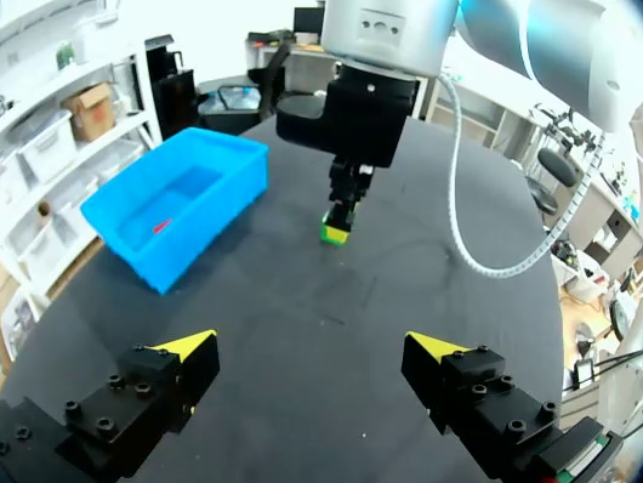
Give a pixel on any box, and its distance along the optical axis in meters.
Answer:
[203, 229], 0.270 meters
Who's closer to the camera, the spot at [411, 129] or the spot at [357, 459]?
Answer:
The spot at [357, 459]
